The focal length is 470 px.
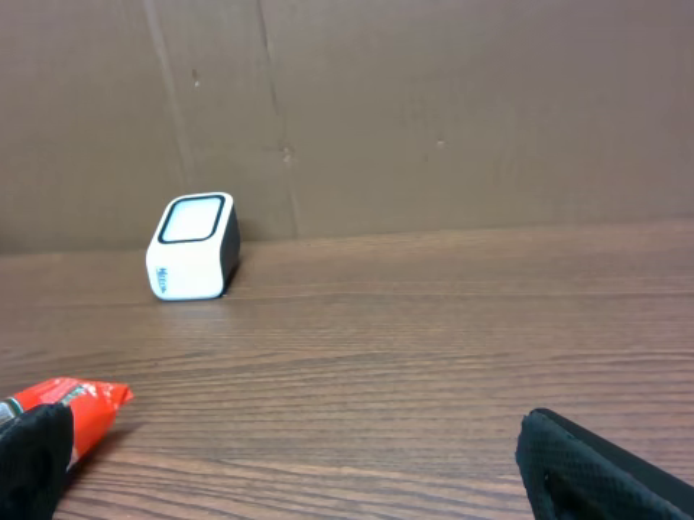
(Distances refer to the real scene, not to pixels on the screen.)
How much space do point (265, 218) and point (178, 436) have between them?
1.190 ft

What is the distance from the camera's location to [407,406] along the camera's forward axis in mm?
350

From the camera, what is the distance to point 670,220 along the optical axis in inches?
22.78

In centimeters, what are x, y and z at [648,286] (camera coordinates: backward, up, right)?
(-46.0, -2.4, 27.5)

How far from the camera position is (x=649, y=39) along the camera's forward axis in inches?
19.78

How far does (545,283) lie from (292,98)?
13.88 inches

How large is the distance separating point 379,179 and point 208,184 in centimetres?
23.4

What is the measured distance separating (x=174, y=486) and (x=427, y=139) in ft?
1.48

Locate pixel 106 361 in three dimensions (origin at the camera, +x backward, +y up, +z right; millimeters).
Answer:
(-429, -98, -232)

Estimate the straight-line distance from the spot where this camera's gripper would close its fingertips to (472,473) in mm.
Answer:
239

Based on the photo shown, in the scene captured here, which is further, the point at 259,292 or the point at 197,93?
the point at 197,93

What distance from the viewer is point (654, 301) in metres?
0.44

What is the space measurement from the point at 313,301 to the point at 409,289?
102 millimetres

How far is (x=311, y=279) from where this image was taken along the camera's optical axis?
0.54m

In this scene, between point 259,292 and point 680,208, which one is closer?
point 259,292

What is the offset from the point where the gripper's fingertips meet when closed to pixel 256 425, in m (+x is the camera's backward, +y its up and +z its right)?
(-0.250, -0.089, -0.057)

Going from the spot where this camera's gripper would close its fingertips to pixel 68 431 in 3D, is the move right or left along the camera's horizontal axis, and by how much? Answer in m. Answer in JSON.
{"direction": "left", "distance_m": 0.048}

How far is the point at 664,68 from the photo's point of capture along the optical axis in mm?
512

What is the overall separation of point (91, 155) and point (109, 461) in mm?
480

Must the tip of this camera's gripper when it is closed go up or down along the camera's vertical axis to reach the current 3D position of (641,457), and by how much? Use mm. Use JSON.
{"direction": "down", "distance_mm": 83}

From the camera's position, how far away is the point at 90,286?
58.1 cm

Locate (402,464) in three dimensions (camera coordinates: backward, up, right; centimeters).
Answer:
(-30.5, -13.1, 3.5)

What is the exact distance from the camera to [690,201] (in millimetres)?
567

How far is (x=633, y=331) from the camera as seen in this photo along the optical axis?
1.325ft

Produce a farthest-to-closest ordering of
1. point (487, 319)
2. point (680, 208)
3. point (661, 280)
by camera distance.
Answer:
1. point (680, 208)
2. point (661, 280)
3. point (487, 319)

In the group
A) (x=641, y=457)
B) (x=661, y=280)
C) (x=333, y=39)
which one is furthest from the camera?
(x=333, y=39)
